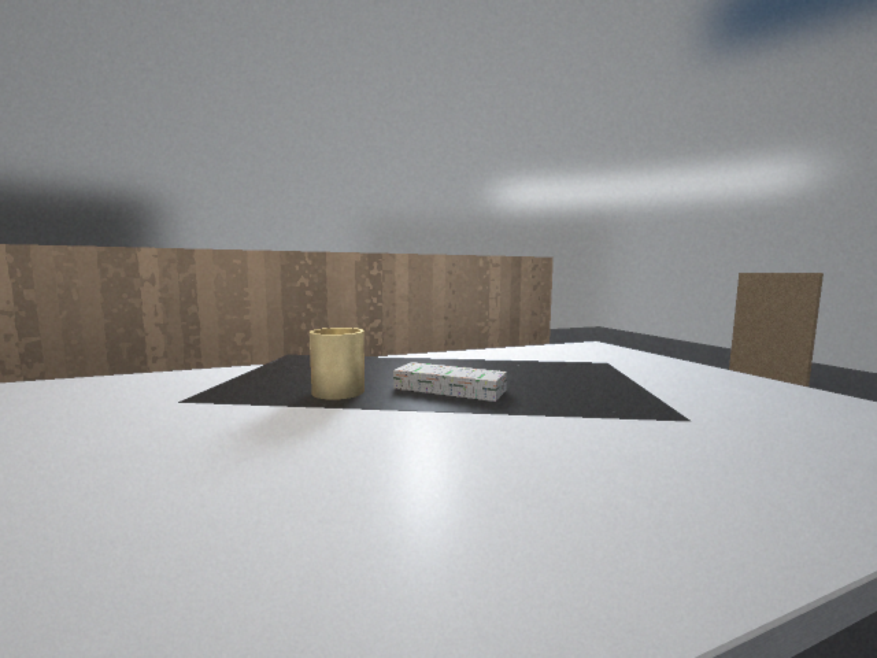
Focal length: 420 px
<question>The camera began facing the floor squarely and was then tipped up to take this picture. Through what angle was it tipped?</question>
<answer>82°</answer>
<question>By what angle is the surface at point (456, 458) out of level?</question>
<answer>0°</answer>
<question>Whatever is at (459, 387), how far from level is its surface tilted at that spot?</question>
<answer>90°</answer>
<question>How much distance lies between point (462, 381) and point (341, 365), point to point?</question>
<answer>17.4 cm</answer>
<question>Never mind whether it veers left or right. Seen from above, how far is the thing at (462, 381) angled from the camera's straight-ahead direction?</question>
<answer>67°</answer>
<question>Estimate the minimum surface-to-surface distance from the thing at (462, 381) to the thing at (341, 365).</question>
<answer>4.5 cm</answer>
